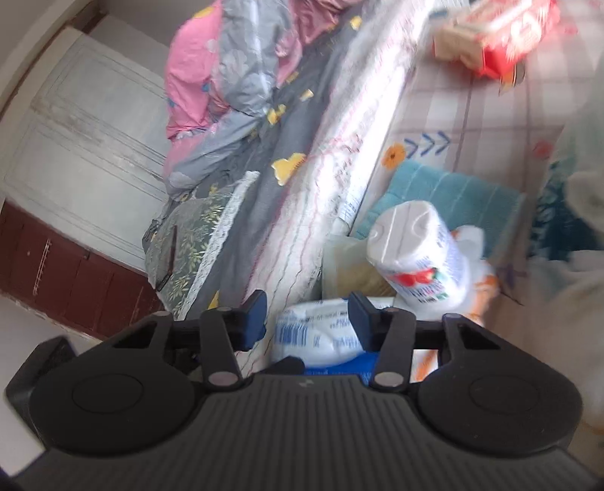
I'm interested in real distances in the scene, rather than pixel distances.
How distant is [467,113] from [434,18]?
0.278 metres

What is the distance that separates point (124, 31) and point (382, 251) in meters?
3.864

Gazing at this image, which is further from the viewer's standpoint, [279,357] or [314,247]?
[314,247]

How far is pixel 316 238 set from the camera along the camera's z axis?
11.51 inches

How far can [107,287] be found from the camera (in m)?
2.184

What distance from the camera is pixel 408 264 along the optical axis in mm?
145

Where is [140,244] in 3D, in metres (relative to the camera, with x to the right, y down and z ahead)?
(-1.605, 0.123, 2.401)

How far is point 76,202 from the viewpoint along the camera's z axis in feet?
6.413

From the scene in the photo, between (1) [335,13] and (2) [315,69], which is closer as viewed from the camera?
(2) [315,69]

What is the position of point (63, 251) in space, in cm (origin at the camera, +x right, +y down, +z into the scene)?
(-225.1, 18.2, 189.7)

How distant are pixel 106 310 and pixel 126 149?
1563 millimetres

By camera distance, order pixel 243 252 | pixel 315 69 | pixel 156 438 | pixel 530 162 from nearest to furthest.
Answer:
pixel 156 438 → pixel 530 162 → pixel 243 252 → pixel 315 69

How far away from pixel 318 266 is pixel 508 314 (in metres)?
0.189

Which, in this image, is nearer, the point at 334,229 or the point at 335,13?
the point at 334,229

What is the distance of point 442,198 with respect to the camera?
0.241m

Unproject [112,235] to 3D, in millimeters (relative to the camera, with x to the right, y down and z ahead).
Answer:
(-1838, 39, 2227)

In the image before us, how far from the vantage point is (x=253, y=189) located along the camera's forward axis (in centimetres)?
48.4

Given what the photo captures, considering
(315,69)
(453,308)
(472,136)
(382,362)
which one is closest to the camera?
(382,362)

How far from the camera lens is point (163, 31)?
230.7cm

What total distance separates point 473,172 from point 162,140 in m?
2.744

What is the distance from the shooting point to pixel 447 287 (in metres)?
0.155

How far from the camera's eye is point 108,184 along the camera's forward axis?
2.126 metres

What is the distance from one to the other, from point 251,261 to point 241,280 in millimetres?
27
